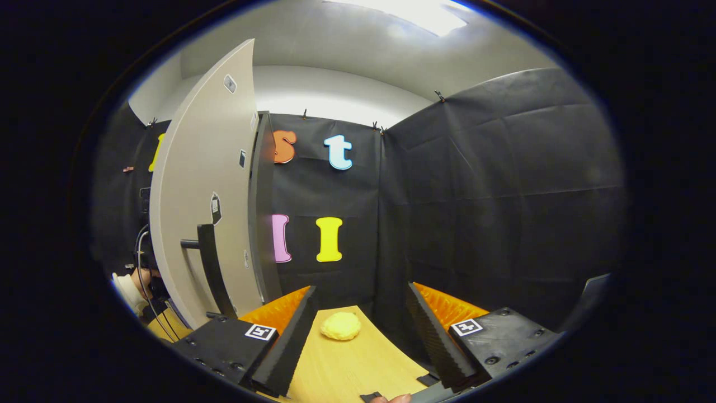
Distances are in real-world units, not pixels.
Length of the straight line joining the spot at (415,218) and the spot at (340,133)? 70.1 centimetres or so.
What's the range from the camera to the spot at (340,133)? 100.2 centimetres, roughly.
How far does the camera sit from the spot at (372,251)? Looks like 102.6 centimetres.
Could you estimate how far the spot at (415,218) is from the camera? 79.4 centimetres.
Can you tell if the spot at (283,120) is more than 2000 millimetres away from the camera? no
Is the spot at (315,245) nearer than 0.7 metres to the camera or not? no
